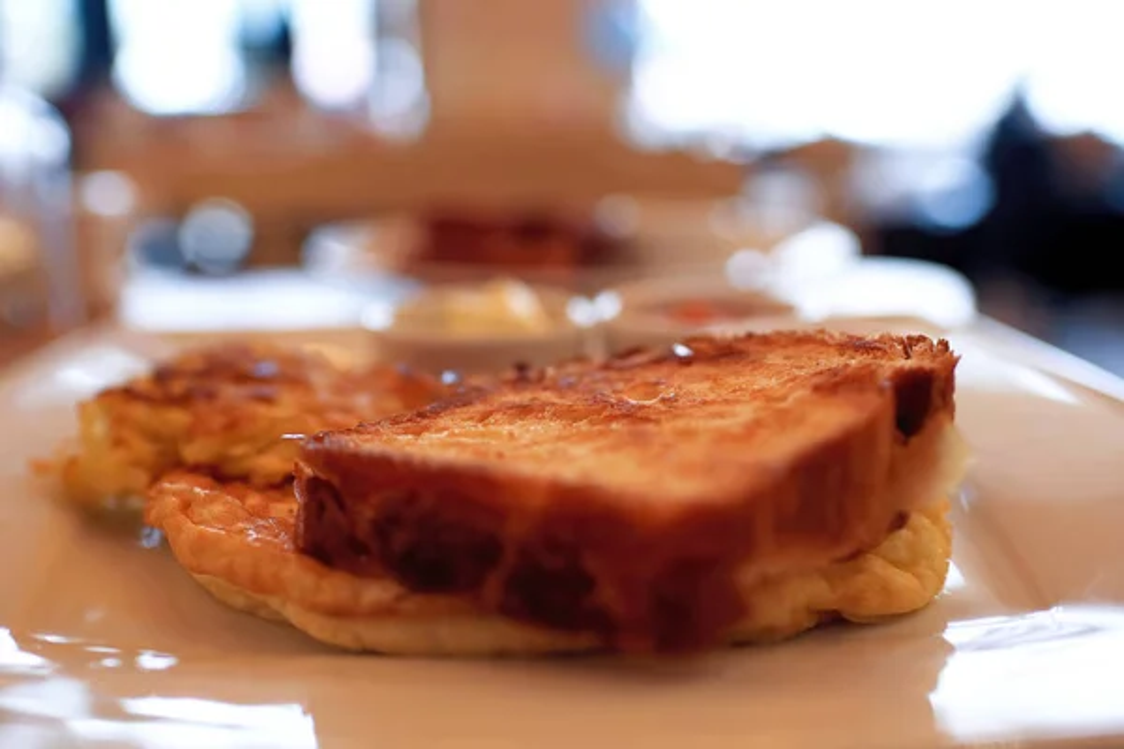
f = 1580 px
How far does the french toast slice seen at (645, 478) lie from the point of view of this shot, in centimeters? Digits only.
24.1

